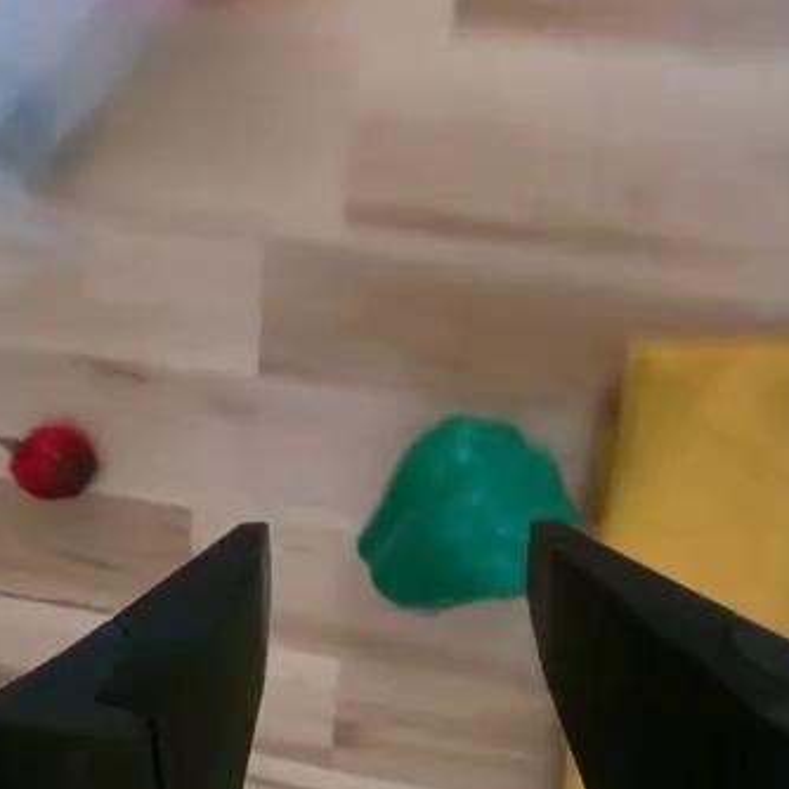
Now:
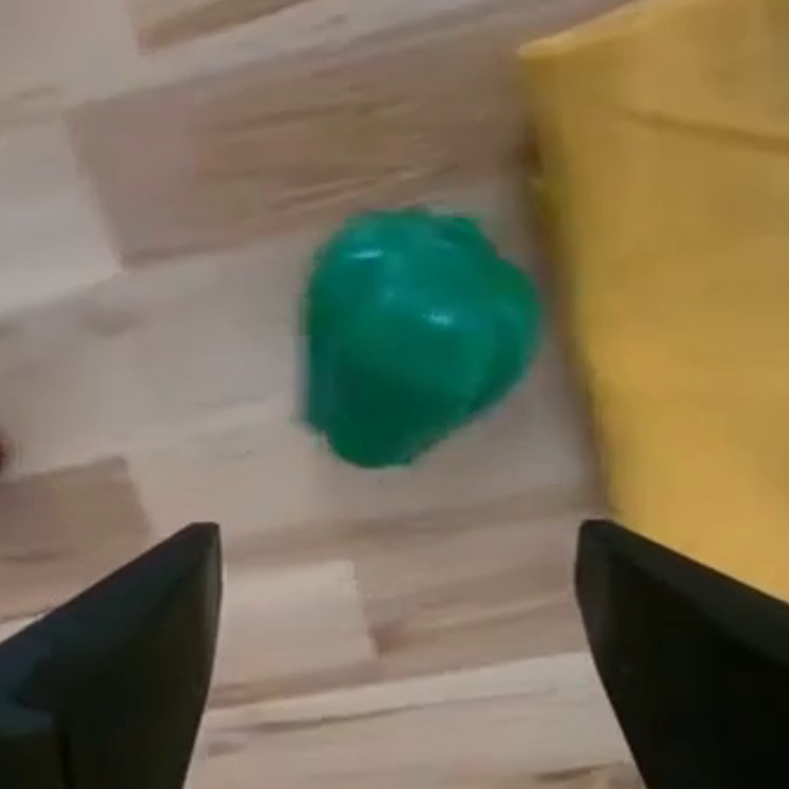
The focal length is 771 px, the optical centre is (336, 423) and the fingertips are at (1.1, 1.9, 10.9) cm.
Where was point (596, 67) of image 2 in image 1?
[685, 384]
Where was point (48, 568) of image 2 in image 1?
[92, 571]
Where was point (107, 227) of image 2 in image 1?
[259, 337]
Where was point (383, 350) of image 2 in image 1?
[452, 533]
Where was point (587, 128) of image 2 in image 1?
[658, 424]
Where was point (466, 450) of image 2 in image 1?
[470, 611]
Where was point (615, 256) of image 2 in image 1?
[649, 515]
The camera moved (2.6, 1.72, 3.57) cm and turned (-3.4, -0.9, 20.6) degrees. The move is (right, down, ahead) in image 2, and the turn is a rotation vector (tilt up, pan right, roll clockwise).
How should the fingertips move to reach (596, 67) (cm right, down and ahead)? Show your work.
In image 1: (685, 384)
Lens distortion: small
Corrected for the turn = (685, 384) rotated by (3.4, 0.9, -20.6) degrees = (658, 214)
Shift in y = 214 - 67 = 147 px
Pixels from centre = 214 - 423 = -209 px
Depth = (focal length × move down - pixels from centre × move ahead) / shift = (771 × 1.72 - (-209) × 3.57) / 147 = (1326.12 - (-746.13)) / 147 = 2072.25 / 147 = 14.1 cm
Right of the camera = (x - centre x) × depth / focal length = (596 - 336) × 14.1 / 771 = 4.8 cm
Down from the camera = (y - centre y) × depth / focal length = (67 - 423) × 14.1 / 771 = -6.5 cm
Offset = (right, down, depth) - fingertips = (4.8, -6.5, 14.1) - (1.1, 1.9, 10.9) = (3.7, -8.4, 3.2) cm
Would the fingertips close on that exact spot? no
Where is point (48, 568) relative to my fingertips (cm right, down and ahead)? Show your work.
In image 1: (92, 571)
Lens distortion: small
Corrected for the turn = (92, 571) rotated by (3.4, 0.9, -20.6) degrees = (166, 597)
Shift in x = 166 - 48 = 118 px
Pixels from centre = 166 - 336 = -170 px
Depth = (focal length × move right - pixels from centre × move ahead) / shift = (771 × 2.6 - (-170) × 3.57) / 118 = (2004.6 - (-606.9)) / 118 = 2611.5 / 118 = 22.1 cm
Right of the camera = (x - centre x) × depth / focal length = (48 - 336) × 22.1 / 771 = -8.3 cm
Down from the camera = (y - centre y) × depth / focal length = (568 - 423) × 22.1 / 771 = 4.2 cm
Offset = (right, down, depth) - fingertips = (-8.3, 4.2, 22.1) - (1.1, 1.9, 10.9) = (-9.4, 2.3, 11.2) cm
Would the fingertips close on that exact spot? no
